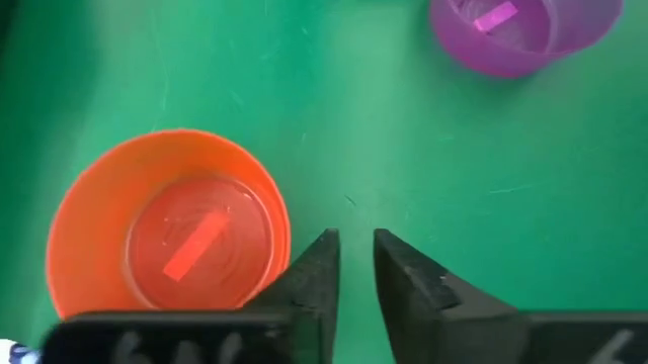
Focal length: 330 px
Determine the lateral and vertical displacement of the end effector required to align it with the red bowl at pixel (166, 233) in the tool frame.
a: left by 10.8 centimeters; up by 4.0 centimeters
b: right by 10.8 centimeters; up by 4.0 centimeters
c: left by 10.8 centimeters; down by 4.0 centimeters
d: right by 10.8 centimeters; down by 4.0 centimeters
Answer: c
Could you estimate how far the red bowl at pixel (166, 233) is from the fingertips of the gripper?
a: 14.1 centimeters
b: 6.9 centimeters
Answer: a
